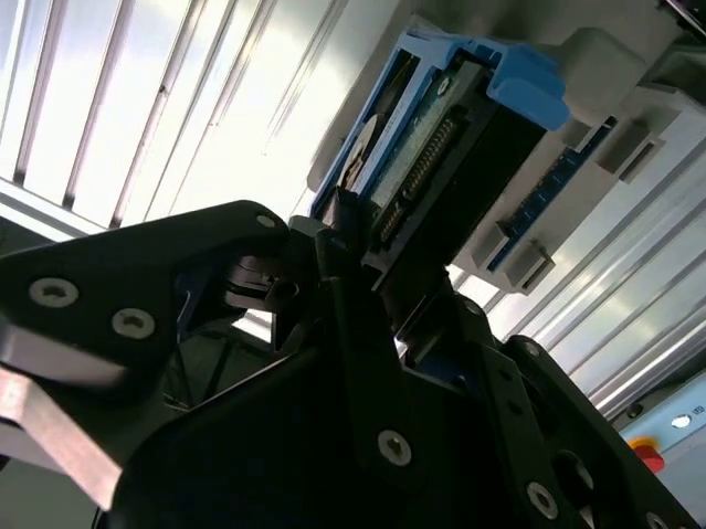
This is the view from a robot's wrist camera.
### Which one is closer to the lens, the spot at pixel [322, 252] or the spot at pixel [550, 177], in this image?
spot at pixel [322, 252]

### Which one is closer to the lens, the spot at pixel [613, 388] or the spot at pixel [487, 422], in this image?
spot at pixel [487, 422]

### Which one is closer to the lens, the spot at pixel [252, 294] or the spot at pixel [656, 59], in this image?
spot at pixel [252, 294]

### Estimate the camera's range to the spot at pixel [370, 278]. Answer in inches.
4.6

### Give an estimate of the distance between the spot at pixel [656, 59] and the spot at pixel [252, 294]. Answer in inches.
12.9

